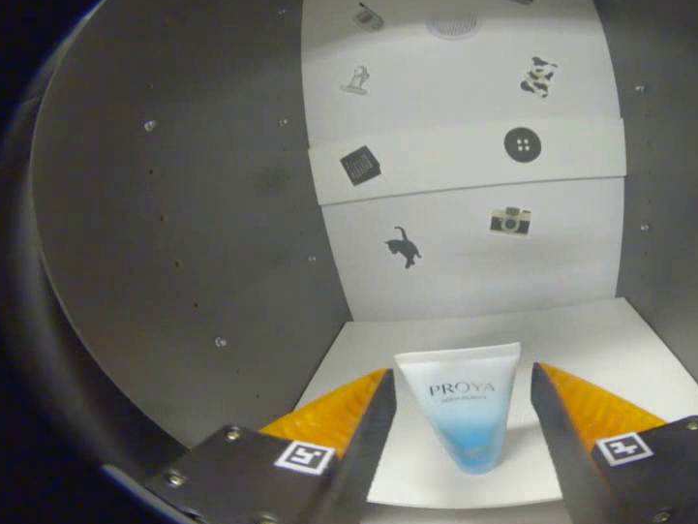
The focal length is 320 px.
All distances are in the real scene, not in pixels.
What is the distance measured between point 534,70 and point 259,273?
1.225 feet

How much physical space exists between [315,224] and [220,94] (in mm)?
203

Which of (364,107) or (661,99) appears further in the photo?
(364,107)

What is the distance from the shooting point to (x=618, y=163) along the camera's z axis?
0.243 meters

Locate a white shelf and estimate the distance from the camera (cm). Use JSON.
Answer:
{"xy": [470, 159], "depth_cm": 31.6}

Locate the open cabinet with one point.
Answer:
[174,207]

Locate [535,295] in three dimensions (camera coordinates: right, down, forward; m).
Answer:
(0.226, 0.051, 0.340)

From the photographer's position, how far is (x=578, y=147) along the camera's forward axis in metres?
0.260

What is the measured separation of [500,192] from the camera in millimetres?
317

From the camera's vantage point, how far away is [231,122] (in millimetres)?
236

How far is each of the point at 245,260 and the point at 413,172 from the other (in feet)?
0.704

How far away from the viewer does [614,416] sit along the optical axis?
6.9cm

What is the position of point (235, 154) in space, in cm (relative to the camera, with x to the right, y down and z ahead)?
(-10.3, -9.8, 24.6)

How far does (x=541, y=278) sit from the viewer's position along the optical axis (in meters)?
0.332

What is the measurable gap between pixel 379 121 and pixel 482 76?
0.135m

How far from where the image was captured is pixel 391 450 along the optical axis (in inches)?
7.72

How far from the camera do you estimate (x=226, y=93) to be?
22.2 cm

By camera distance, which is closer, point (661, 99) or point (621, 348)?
point (661, 99)

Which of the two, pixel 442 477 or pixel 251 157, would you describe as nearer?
pixel 442 477
